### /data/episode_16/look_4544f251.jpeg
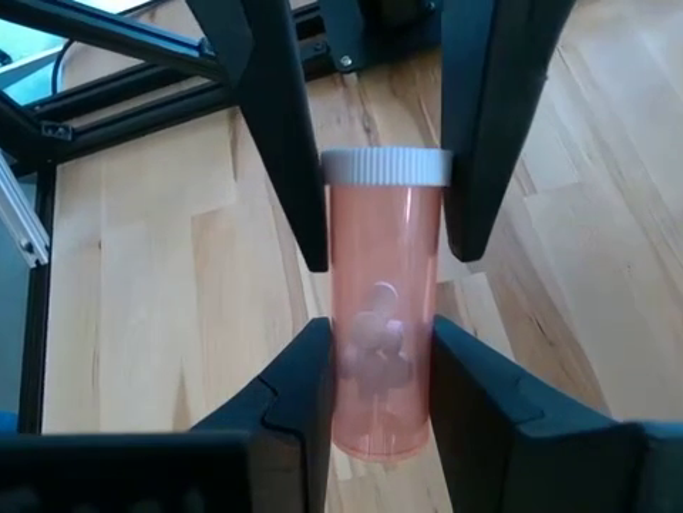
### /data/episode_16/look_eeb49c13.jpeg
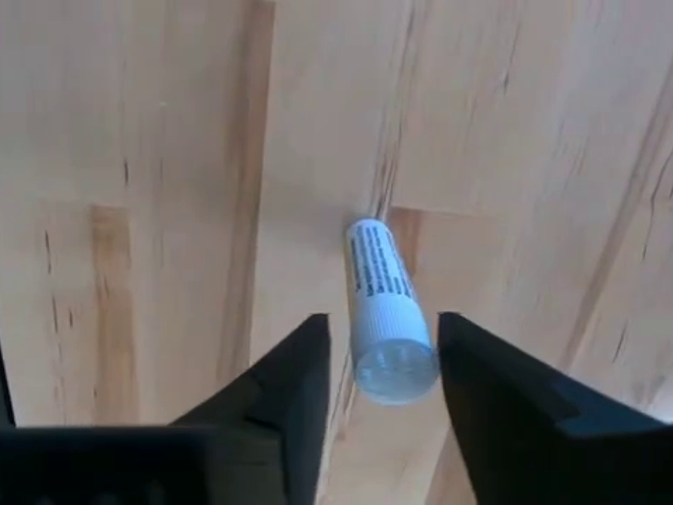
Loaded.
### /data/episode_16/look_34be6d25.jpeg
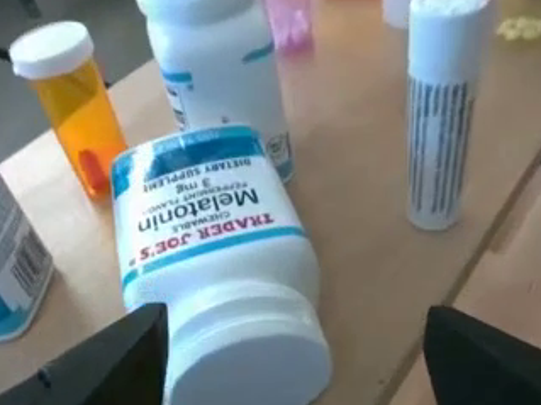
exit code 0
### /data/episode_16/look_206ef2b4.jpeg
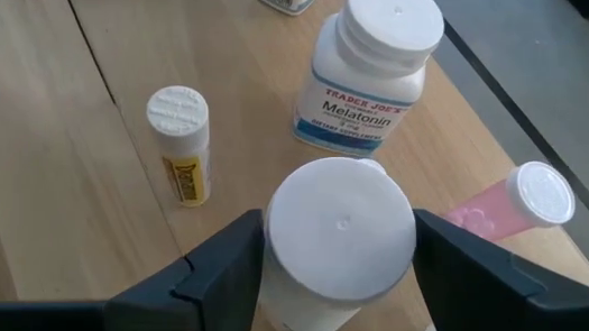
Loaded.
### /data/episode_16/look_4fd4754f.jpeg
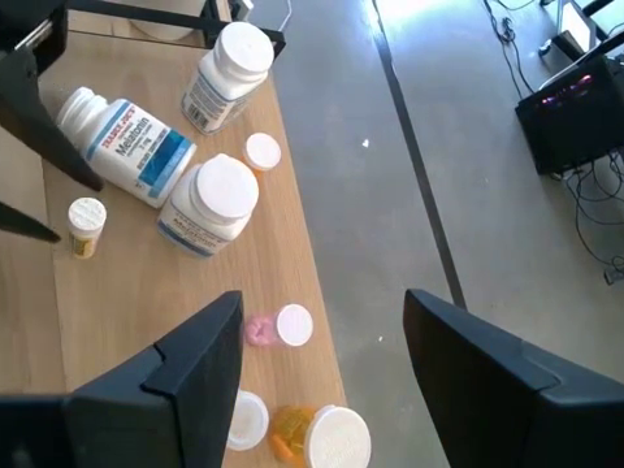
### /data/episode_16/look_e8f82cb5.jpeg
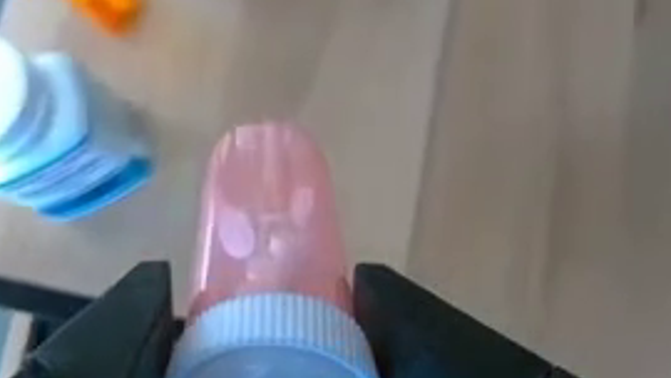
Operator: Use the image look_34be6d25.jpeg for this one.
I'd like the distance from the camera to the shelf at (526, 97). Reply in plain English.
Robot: Estimated at 22.0 cm.
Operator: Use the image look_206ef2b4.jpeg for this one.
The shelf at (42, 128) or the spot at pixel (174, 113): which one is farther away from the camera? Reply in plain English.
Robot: It would be the shelf at (42, 128).
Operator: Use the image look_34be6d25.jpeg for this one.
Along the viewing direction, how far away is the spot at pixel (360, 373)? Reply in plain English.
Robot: 14.3 cm from the camera.
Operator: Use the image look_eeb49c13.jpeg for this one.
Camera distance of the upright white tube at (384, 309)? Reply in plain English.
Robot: Depth: 10.2 cm.
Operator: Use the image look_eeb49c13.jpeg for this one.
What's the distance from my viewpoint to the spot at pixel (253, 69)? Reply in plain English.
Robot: Close to 13.8 cm.
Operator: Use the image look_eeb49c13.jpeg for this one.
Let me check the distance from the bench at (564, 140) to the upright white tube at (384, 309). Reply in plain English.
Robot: Roughly 9.4 cm.
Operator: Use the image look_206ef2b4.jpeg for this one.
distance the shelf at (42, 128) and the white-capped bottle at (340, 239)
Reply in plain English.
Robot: The distance is about 33.7 cm.
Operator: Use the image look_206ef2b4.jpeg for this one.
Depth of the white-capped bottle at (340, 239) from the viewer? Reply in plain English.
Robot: That's 8.9 cm.
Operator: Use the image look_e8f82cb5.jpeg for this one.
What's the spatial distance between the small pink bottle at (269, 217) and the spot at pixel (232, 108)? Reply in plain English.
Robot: About 20.7 cm.
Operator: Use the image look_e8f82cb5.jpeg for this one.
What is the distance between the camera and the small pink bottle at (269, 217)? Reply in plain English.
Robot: Maybe 10.8 cm.
